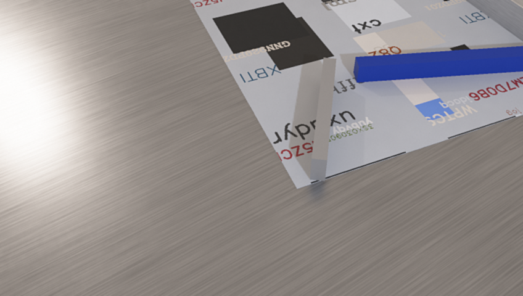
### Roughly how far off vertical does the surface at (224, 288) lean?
Approx. 90 deg

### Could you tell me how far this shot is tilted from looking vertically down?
Approx. 43 deg

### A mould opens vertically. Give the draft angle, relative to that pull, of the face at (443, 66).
Approx. 0 deg

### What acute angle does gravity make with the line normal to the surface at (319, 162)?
Approx. 88 deg

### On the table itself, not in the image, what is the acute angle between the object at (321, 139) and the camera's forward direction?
Approx. 10 deg

